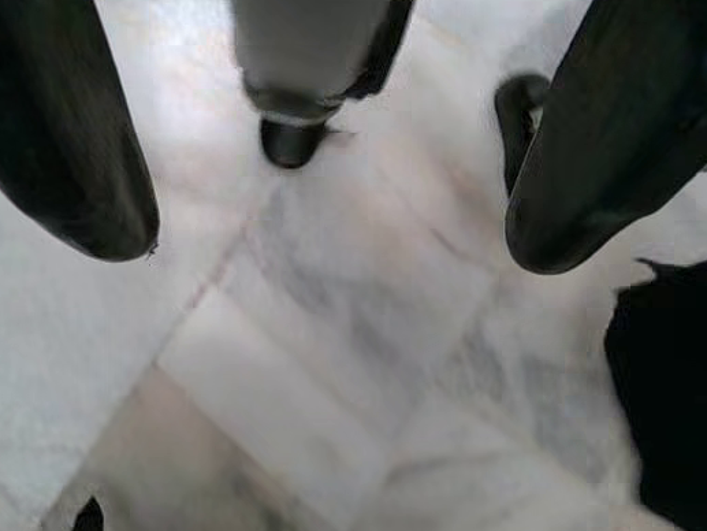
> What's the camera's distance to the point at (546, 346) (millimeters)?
About 641 millimeters.
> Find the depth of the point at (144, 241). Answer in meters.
About 0.093 meters.
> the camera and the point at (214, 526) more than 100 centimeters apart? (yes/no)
No.
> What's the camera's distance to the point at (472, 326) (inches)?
About 24.9 inches.
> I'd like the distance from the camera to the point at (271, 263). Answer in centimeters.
About 60.0 centimeters.
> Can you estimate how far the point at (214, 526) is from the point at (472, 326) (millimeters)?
About 374 millimeters.
